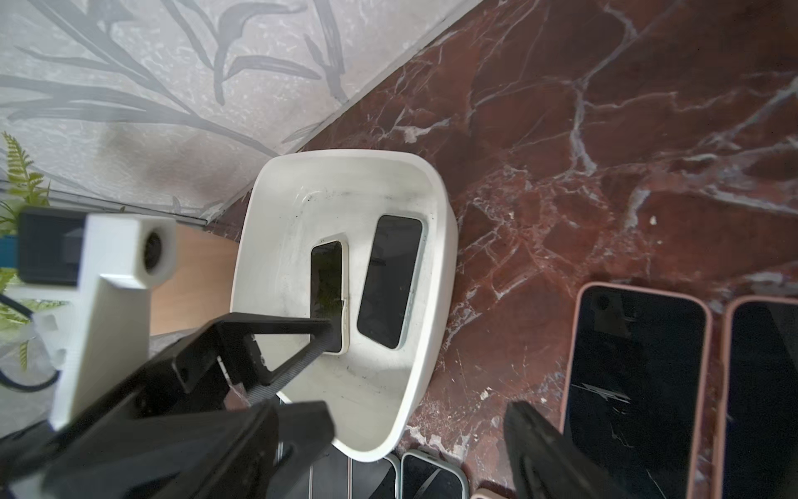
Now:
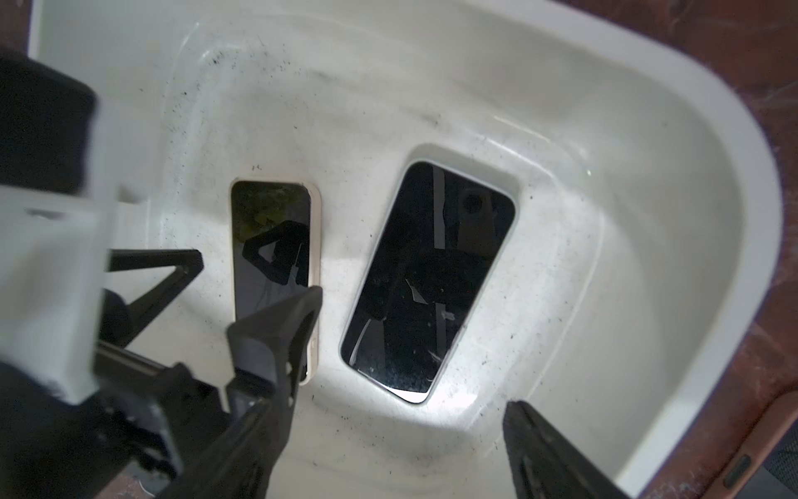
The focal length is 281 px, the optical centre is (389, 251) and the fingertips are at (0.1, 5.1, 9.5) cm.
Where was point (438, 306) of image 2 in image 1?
[397, 285]
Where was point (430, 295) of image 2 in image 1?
[394, 281]
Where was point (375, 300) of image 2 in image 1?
[370, 292]
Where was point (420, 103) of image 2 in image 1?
[383, 192]
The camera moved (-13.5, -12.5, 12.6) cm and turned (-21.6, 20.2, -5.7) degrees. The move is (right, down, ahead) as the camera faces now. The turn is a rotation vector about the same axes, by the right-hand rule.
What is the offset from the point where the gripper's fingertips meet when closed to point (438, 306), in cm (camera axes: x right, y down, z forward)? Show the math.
In image 1: (397, 285)
Lens distortion: small
Corrected for the turn = (397, 285) rotated by (21.6, -20.2, 5.7) degrees = (294, 170)
Parallax in x = 294 - 438 = -144 px
Pixels from centre = 294 - 389 = -95 px
Depth = (focal length × move right - pixels from centre × move ahead) / parallax = (281 × (-13.5) - (-95) × 12.6) / (-144) = (-3793.5 - (-1197)) / (-144) = -2596.5 / (-144) = 18.0 cm
Right of the camera ≈ 3.1 cm
Down from the camera ≈ 3.3 cm
Offset = (right, down, depth) - fingertips = (3.1, 3.3, 18.0) - (0.1, 5.1, 9.5) = (3.0, -1.8, 8.5) cm
Would the fingertips close on that exact spot? no
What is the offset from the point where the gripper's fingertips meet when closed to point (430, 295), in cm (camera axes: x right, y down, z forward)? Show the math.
In image 1: (394, 281)
Lens distortion: small
Corrected for the turn = (394, 281) rotated by (21.6, -20.2, 5.7) degrees = (291, 166)
Parallax in x = 291 - 430 = -139 px
Pixels from centre = 291 - 389 = -98 px
Depth = (focal length × move right - pixels from centre × move ahead) / parallax = (281 × (-13.5) - (-98) × 12.6) / (-139) = (-3793.5 - (-1234.8)) / (-139) = -2558.7 / (-139) = 18.4 cm
Right of the camera ≈ 2.7 cm
Down from the camera ≈ 2.7 cm
Offset = (right, down, depth) - fingertips = (2.7, 2.7, 18.4) - (0.1, 5.1, 9.5) = (2.6, -2.4, 8.9) cm
Would the fingertips close on that exact spot? no
